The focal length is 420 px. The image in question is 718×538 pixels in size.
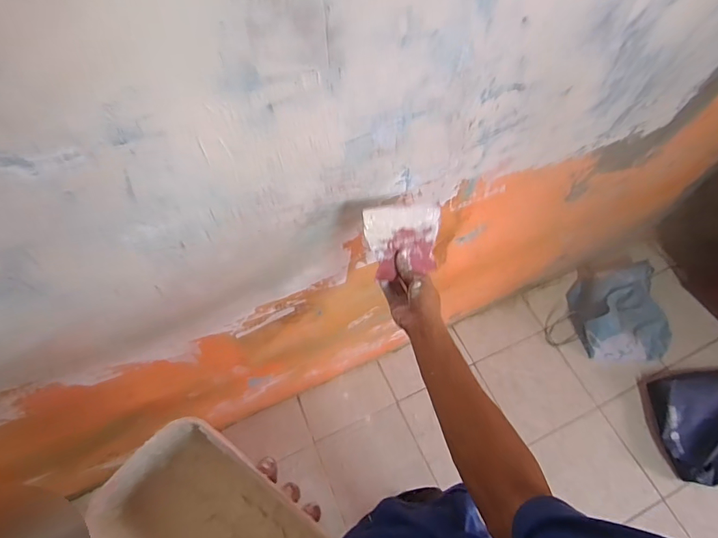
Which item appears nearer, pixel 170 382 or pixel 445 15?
pixel 445 15

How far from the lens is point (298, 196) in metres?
0.554

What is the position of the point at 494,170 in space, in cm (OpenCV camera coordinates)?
(23.7, -17.1, 71.8)

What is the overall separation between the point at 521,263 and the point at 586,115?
60.3 cm

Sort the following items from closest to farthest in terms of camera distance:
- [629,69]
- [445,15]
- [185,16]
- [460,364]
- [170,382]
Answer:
1. [185,16]
2. [445,15]
3. [460,364]
4. [629,69]
5. [170,382]

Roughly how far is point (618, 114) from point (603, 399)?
100.5 cm

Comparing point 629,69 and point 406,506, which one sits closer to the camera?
point 406,506

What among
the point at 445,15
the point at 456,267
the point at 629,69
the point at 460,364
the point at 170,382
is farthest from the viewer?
the point at 456,267

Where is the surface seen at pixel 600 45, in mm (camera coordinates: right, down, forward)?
(328, -303, 552)

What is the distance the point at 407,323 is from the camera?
1.866ft

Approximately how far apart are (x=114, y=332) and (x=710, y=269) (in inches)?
69.50

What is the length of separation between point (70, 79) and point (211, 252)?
27.5cm

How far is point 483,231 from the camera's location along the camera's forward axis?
92.8cm

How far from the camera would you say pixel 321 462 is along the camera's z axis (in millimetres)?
1312

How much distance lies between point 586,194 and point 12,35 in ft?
3.570

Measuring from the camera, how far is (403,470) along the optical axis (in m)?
1.300

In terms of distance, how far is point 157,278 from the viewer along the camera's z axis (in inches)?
22.07

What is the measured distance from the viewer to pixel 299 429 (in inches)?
53.03

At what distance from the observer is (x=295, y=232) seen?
0.620m

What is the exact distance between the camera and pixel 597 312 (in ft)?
4.665

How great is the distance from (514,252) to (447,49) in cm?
77.4

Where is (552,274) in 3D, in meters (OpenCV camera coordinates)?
(0.707, 0.021, 1.495)
